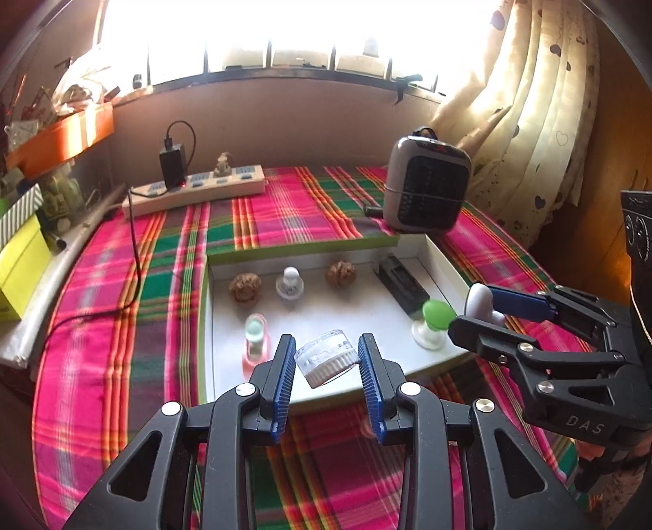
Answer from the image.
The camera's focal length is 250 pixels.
(1) Which one is deeper in the image, the white toy or the black clip?
Solution: black clip
(2) Which one is deeper in the image, the pink holder or the white knob?
Solution: white knob
(3) Which one is deeper in the image, the green-rimmed white tray or the white lid?
Solution: green-rimmed white tray
(4) Calculate the distance from the black clip @ column 401, row 285 to the green-rimmed white tray @ column 359, row 326. Answer in metres.
Solution: 0.059
(5) Would you mind estimating how wide the white knob is? Answer in metres.
Solution: 0.024
(6) Does the white lid stretch wider than 0.04 m? Yes or no?
Solution: No.
(7) Based on this photo, what's the distance between the white lid @ column 328, row 359 and the white toy @ column 479, row 300? Answer in metres.
Solution: 0.096
